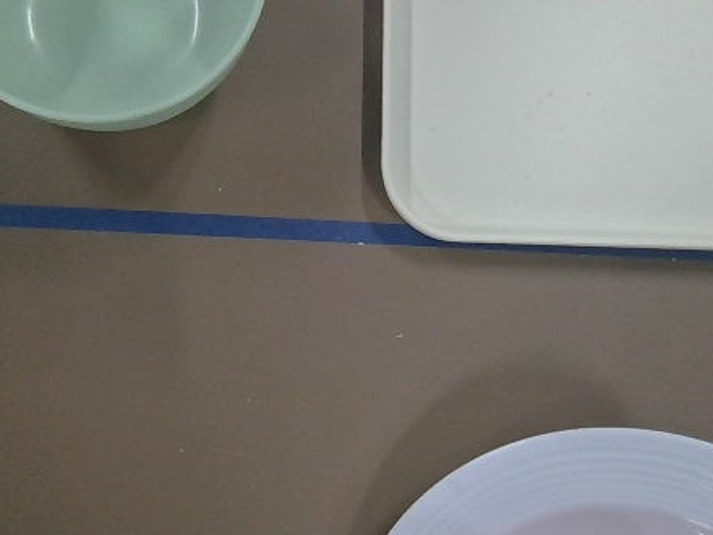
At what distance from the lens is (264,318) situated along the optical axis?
33.8 centimetres

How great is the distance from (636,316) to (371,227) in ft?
0.434

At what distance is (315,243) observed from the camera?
0.346 meters

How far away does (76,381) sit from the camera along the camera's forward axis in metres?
0.323

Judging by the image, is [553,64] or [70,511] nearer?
[70,511]

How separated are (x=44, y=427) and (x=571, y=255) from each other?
0.828 ft

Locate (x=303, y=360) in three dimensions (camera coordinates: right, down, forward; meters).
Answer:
(-0.024, 0.042, 0.338)

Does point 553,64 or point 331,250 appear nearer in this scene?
point 331,250

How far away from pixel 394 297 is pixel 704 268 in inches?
5.96

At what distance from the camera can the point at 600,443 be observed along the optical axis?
1.034ft

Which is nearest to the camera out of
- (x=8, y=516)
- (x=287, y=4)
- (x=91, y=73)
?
(x=8, y=516)

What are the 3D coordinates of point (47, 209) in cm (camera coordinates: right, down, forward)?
(-13.8, -2.6, 33.3)

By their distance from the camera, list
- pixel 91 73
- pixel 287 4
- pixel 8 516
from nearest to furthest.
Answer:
1. pixel 8 516
2. pixel 91 73
3. pixel 287 4

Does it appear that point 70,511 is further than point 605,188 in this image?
No

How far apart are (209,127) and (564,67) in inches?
6.77

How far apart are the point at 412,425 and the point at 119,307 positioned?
0.467ft

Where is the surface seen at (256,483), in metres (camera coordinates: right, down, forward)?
(-0.044, 0.096, 0.327)

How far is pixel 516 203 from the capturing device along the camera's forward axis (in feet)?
1.176

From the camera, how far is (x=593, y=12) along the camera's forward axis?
38.0cm

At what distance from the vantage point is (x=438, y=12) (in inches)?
14.45

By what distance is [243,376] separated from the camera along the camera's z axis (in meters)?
0.333

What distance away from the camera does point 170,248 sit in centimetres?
33.7

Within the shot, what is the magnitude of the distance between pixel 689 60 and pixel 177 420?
30.0 centimetres
